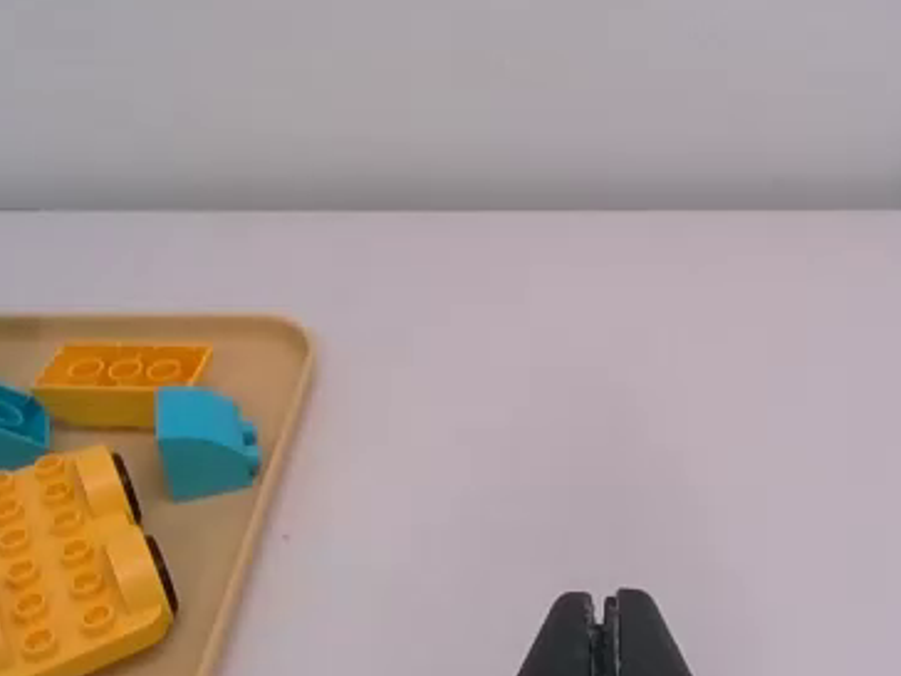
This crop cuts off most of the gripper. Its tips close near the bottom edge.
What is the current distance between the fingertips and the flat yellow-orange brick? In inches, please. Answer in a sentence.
From the fingertips, the distance to the flat yellow-orange brick comes to 13.8 inches.
